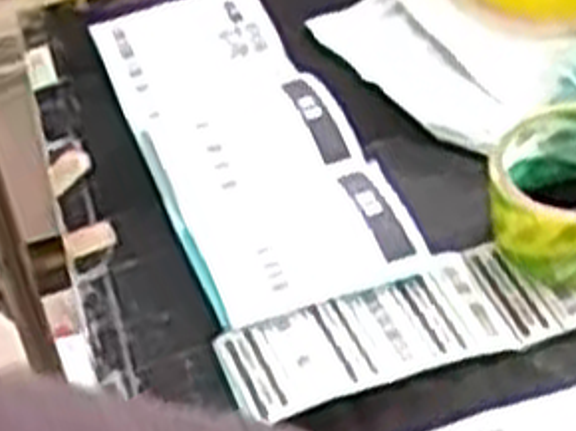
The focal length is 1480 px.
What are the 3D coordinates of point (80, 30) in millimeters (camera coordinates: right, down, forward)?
(-134, -119, 961)

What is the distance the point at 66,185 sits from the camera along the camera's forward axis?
837mm

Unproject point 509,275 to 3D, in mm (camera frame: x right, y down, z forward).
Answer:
(109, 29, 725)

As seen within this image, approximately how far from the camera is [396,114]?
85.3 cm

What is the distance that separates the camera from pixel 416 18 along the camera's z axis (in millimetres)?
908

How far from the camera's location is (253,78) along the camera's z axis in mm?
876

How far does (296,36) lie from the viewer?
0.914 meters

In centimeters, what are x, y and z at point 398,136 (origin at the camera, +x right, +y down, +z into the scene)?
(6.2, -4.5, 83.3)

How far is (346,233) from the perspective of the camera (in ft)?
2.411

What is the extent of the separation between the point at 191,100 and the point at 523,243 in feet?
0.798

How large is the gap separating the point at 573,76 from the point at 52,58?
1.096 ft

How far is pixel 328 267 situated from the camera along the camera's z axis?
2.381 ft

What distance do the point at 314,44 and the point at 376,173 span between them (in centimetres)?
14.9

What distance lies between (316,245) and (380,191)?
0.050 metres

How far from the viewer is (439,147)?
0.814 m

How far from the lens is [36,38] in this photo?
3.186 feet

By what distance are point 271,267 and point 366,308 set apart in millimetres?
55
